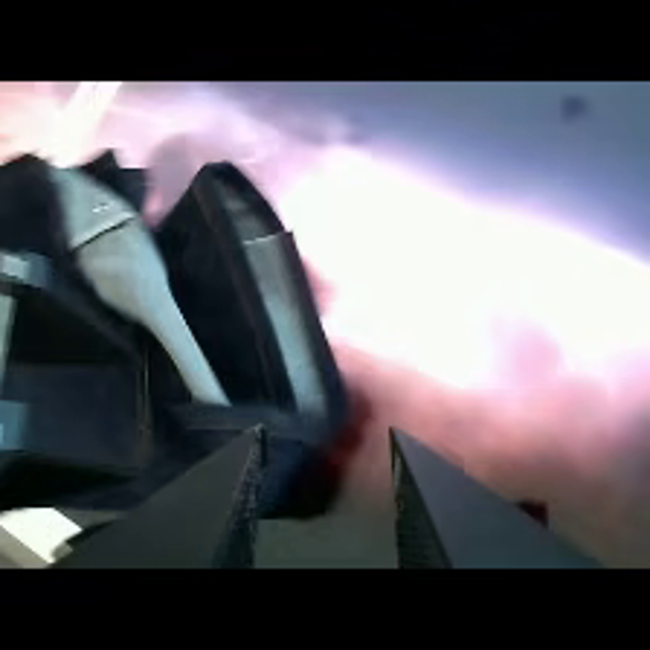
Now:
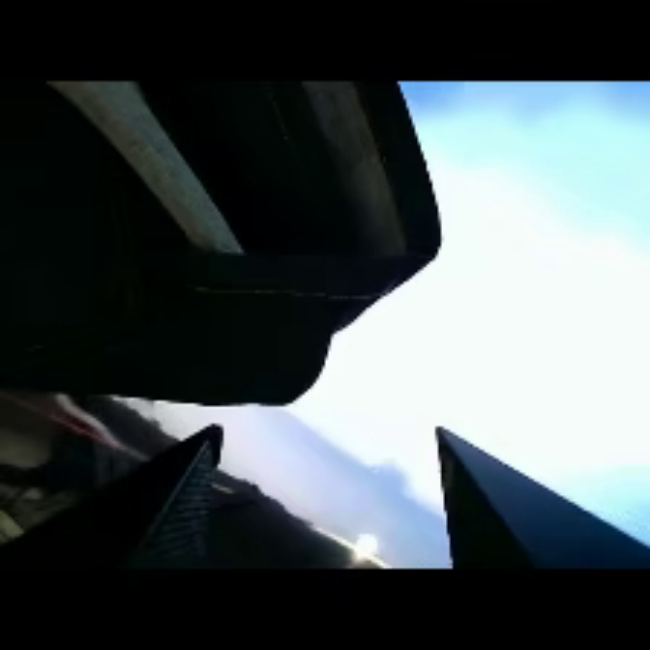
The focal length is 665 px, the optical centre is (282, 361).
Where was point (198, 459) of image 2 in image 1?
on the gripper
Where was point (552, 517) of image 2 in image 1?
on the gripper
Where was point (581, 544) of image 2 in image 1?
on the gripper
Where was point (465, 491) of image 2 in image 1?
on the gripper
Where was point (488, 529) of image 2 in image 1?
on the gripper
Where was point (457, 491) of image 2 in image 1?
on the gripper
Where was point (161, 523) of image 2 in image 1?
on the gripper
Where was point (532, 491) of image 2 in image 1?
on the gripper
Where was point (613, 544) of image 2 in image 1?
on the gripper
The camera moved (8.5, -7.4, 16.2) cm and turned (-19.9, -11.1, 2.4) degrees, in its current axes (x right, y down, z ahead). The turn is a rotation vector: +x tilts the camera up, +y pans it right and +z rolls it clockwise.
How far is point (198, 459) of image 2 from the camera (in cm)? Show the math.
In image 1: it moves with the camera, so can't triangulate
Depth ≈ 15.2 cm
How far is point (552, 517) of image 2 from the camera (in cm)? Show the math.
In image 1: it moves with the camera, so can't triangulate
Depth ≈ 12.0 cm
